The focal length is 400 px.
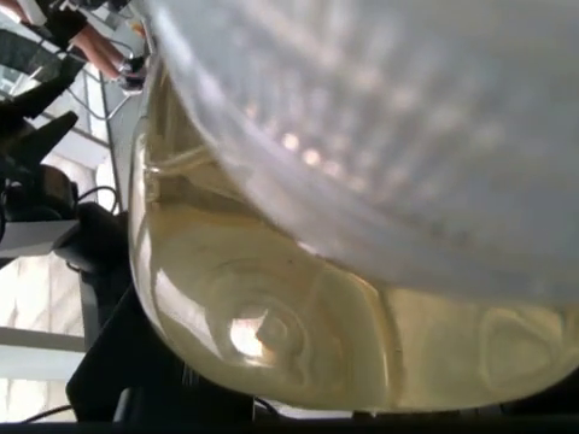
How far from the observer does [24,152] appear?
0.343 m

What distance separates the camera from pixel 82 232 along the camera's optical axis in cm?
43.9

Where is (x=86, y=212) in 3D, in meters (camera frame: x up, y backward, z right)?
(0.005, -0.443, -0.234)

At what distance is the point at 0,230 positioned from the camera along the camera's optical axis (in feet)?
1.232

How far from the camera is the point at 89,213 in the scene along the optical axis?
44.7cm

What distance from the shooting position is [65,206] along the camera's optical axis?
16.10 inches

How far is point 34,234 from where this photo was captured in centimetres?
39.8

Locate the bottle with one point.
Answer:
[290,320]

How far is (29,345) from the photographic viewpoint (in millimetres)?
1135

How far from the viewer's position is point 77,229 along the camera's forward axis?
1.421 ft
